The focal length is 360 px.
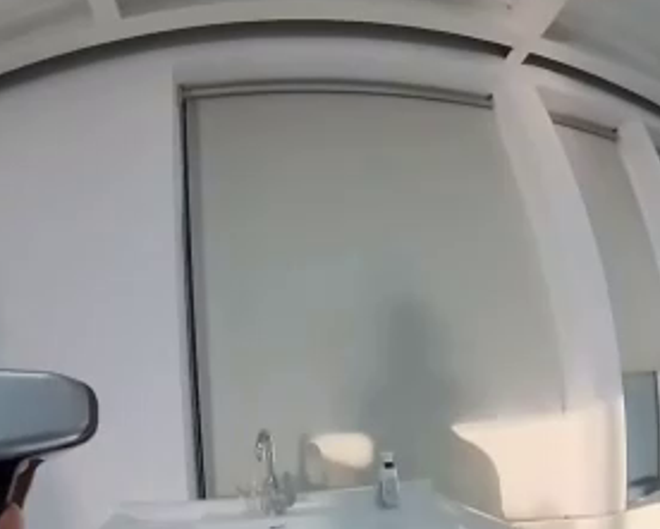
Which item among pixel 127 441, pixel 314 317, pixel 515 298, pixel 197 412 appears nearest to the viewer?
pixel 127 441

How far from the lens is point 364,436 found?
112.1 centimetres

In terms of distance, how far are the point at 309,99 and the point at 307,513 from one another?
1.597 meters

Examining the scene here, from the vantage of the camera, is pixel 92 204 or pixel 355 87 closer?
pixel 92 204

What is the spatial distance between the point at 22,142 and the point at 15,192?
0.238 metres

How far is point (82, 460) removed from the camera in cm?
77.8

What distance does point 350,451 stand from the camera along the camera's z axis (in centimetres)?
109.2

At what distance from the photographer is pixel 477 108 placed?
1.832 metres

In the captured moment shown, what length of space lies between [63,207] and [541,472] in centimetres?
203.9

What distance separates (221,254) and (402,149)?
89.2 centimetres

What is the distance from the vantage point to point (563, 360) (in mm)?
1401

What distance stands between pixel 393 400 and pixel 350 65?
139.3 centimetres

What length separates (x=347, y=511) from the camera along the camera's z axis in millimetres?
827

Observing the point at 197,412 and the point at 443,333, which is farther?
the point at 443,333

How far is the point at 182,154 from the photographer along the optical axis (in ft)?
4.511

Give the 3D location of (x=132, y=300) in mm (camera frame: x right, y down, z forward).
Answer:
(-592, 83, 999)

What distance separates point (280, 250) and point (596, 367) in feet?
4.230

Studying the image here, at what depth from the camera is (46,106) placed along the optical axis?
48.15 inches

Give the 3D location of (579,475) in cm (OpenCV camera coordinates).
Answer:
(106.9, 76.0, 120.4)

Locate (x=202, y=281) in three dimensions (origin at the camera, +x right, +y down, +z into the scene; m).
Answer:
(-0.437, 0.044, 1.212)

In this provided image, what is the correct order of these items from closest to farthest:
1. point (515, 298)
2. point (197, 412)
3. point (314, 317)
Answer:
point (197, 412) < point (314, 317) < point (515, 298)

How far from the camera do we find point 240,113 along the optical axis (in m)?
1.521

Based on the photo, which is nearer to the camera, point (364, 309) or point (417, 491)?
point (417, 491)
